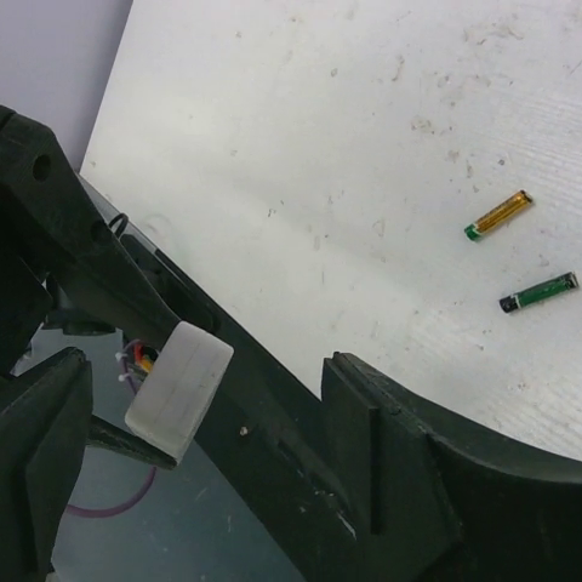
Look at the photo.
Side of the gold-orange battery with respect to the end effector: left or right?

right

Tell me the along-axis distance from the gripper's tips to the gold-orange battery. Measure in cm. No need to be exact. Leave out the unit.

17

